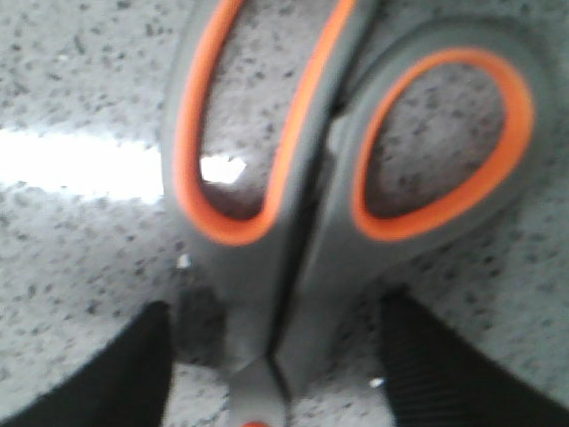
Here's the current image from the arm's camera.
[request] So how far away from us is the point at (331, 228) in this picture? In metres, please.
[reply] 0.106
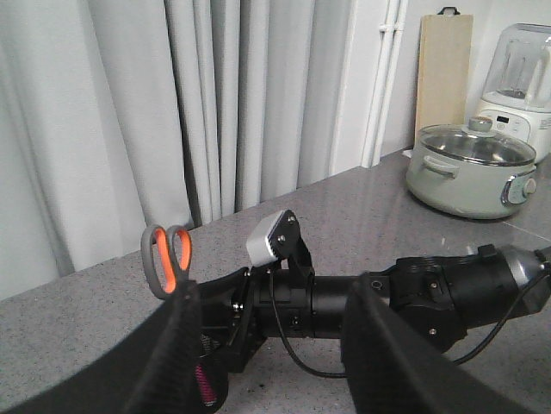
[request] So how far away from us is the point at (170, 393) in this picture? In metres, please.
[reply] 0.083
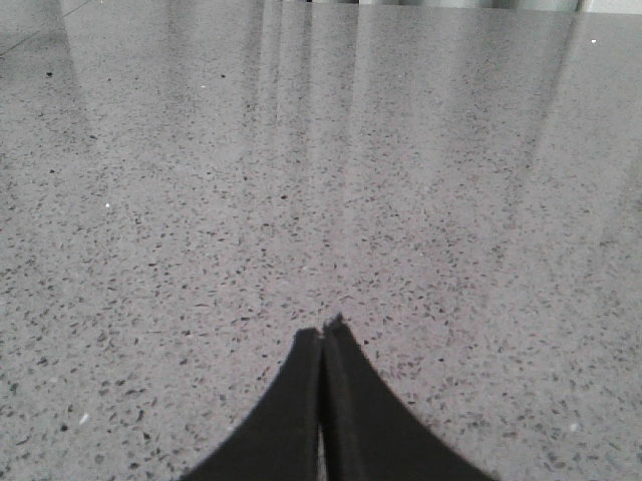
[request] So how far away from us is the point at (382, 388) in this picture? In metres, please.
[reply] 0.085
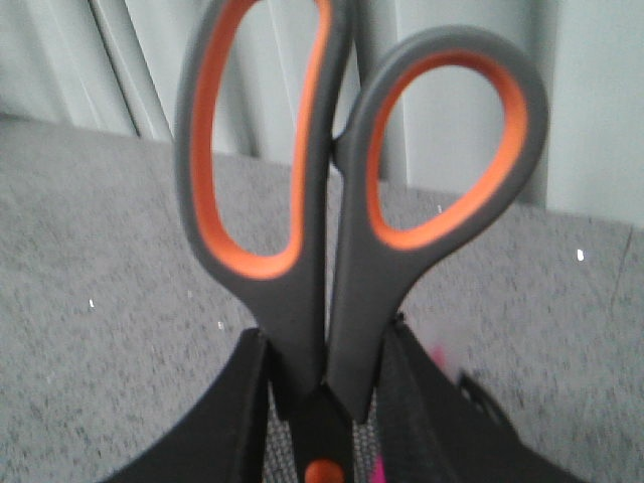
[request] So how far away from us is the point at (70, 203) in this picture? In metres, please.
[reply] 0.499
